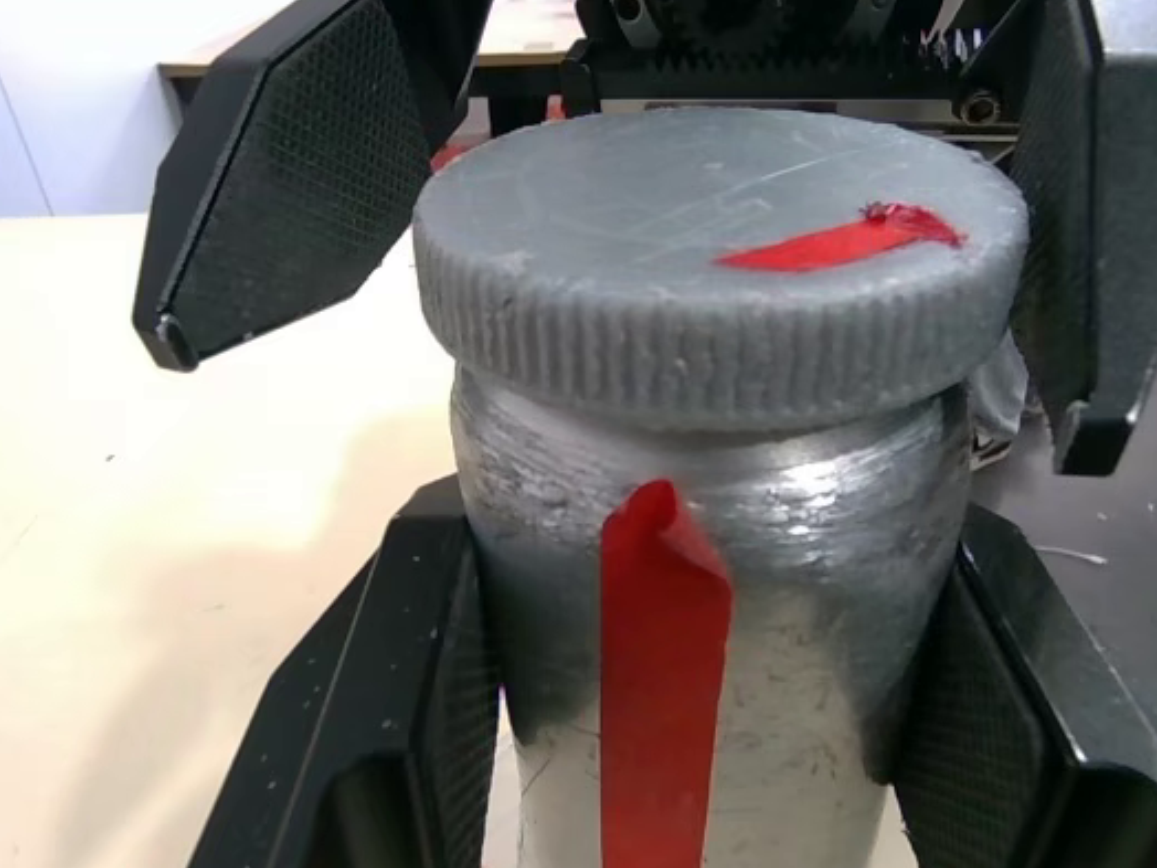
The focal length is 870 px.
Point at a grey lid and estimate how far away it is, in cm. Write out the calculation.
Location: (572, 237)
Edges: (418, 269), (1018, 269)
Apparent size = 1018 - 418 = 600 px
Real size ~ 4.4 cm
Depth = focal length * real size / apparent size = 870 * 4.4 / 600 = 6.4 cm
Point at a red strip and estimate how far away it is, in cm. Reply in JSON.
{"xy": [667, 595], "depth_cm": 6.3}
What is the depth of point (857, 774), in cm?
7.7
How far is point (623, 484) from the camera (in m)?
0.062
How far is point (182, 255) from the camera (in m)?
0.072
